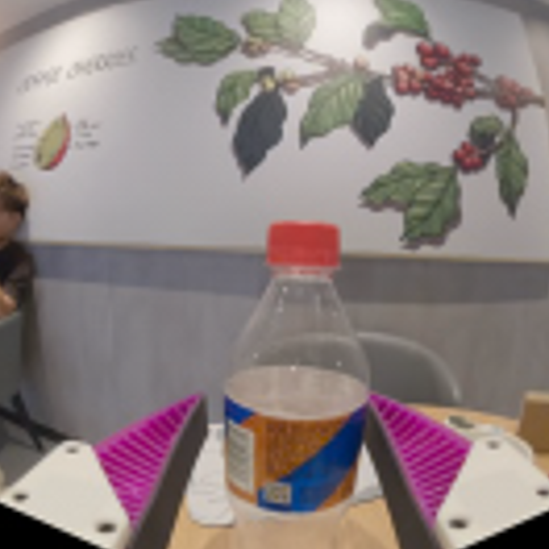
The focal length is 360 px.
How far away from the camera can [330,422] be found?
129mm

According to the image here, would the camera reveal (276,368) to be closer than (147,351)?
Yes

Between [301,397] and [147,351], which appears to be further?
[147,351]

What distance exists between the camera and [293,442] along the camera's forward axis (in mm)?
127

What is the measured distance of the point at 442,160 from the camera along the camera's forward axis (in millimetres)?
1204

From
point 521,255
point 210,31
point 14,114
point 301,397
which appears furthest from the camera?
point 14,114

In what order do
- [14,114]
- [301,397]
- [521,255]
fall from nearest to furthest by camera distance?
[301,397] < [521,255] < [14,114]

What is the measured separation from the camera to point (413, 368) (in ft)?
3.444

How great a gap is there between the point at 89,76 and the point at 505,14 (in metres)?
2.028

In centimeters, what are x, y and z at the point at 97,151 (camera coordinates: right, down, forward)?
(-76.0, -51.7, 136.3)

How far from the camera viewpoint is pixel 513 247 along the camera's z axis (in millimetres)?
1186

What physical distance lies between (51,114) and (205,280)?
44.80 inches

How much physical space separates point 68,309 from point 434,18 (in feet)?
6.840

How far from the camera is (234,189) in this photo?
1301 mm

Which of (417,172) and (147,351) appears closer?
(417,172)

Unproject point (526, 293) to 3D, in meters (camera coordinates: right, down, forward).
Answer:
(1.020, 0.086, 1.221)

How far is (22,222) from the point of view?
4.700 ft

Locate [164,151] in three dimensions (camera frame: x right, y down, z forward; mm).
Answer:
(-435, -477, 1327)

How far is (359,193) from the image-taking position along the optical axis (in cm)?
124.8

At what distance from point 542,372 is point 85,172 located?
2.168 meters

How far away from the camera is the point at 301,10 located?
1234mm

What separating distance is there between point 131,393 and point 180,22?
5.418ft

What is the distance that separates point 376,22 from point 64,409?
228.1 centimetres
